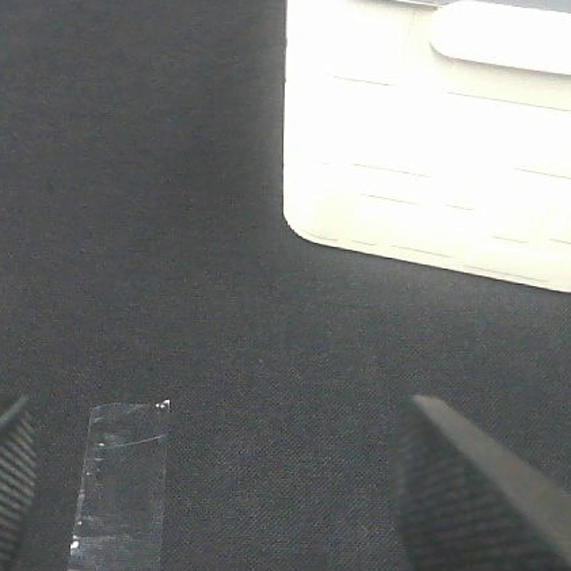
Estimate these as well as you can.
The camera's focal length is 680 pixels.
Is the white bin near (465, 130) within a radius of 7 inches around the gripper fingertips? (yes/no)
No.
